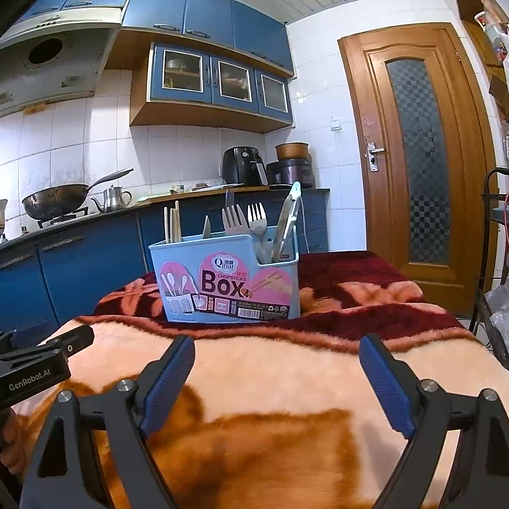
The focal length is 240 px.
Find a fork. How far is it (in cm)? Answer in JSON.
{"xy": [234, 221], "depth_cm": 25.7}
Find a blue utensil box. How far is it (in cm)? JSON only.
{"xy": [212, 280], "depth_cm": 27.8}
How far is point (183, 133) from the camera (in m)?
1.247
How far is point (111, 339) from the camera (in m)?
0.252
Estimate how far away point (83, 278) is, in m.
0.588
